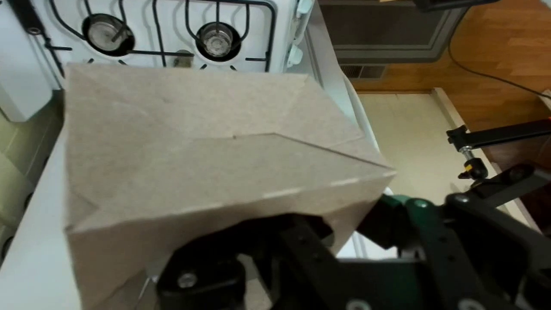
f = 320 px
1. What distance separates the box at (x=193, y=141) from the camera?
11.7 centimeters
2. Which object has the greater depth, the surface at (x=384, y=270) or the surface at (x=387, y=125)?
The surface at (x=387, y=125)
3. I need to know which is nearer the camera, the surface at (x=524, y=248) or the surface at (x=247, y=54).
The surface at (x=524, y=248)
